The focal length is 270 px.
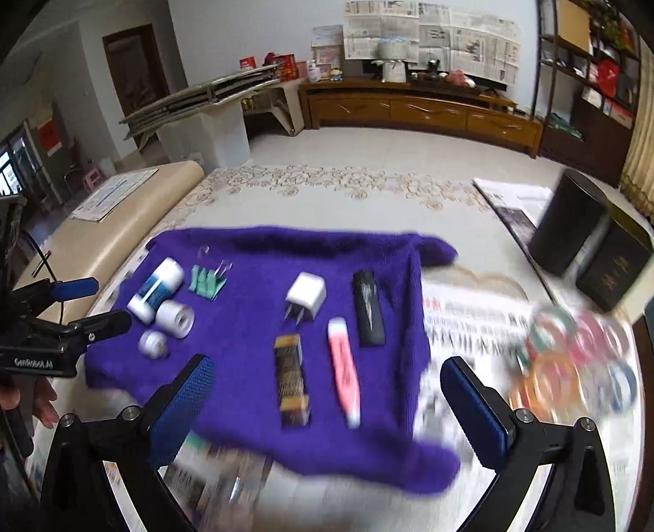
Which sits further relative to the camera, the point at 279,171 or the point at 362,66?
the point at 362,66

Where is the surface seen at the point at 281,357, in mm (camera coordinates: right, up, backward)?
(-37, -74, -206)

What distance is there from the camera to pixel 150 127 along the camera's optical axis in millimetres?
1144

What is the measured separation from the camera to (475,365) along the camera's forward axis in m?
0.192

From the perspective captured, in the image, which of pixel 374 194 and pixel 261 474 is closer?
pixel 261 474

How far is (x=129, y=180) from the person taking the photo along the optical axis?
0.509m

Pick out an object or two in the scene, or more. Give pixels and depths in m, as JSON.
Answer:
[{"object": "purple cloth", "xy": [245, 331], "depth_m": 0.237}, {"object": "gold-black battery", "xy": [292, 381], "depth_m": 0.190}, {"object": "small white adapter", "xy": [307, 294], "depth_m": 0.229}, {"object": "black bar", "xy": [369, 308], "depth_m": 0.229}, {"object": "blue label", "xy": [156, 290], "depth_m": 0.252}, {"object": "pink pen", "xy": [344, 370], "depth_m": 0.191}]

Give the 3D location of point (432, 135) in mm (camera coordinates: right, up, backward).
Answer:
(764, 962, -1656)

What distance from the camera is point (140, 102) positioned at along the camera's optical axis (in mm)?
2687

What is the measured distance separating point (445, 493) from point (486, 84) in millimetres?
2189

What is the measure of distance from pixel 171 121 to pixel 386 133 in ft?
4.609

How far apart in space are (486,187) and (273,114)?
73.94 inches

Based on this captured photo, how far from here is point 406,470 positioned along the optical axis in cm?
12.2

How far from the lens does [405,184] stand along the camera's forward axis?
0.399 metres

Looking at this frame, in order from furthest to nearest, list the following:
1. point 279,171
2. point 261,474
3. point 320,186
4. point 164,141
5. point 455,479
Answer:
point 164,141 > point 279,171 > point 320,186 > point 261,474 > point 455,479

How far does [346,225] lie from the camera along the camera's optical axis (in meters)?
0.339

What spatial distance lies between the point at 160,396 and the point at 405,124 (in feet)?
6.712

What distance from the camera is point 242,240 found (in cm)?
30.0
